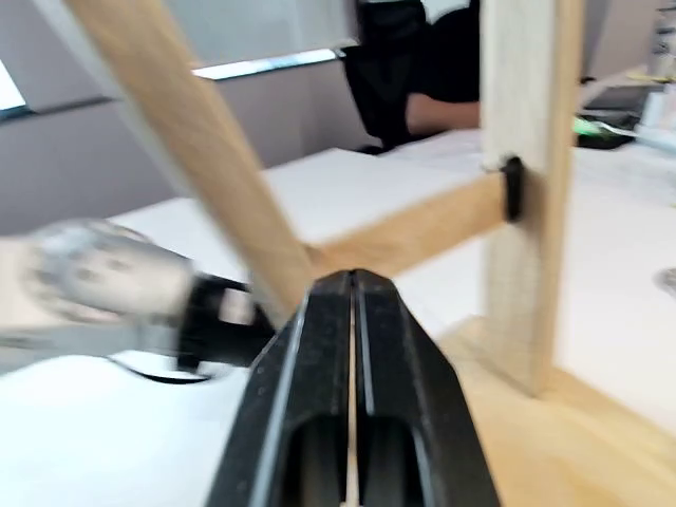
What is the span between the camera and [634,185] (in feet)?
1.412

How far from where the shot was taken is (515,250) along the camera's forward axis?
17.2 centimetres

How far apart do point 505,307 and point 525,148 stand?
94 millimetres

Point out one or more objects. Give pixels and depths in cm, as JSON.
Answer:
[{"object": "crossbar", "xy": [423, 227], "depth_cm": 13.8}]

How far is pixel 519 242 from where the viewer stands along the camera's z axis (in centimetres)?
16.8

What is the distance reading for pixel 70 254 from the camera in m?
0.151

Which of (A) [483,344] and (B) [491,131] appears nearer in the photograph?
(B) [491,131]

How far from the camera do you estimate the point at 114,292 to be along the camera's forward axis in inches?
6.06

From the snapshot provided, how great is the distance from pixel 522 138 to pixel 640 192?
0.405 metres

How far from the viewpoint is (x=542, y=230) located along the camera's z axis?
0.502ft

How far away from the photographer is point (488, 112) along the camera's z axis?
15.4 cm

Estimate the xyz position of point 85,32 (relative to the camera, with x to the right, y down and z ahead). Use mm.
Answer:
(-70, -64, 86)

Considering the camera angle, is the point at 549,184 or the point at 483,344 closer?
the point at 549,184

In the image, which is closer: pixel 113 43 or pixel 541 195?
pixel 113 43

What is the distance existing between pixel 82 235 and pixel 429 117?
87.5 centimetres

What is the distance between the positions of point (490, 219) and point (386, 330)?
0.112m

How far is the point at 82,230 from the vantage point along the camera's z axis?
160 mm

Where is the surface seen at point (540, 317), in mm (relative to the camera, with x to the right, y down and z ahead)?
(107, 26, 175)
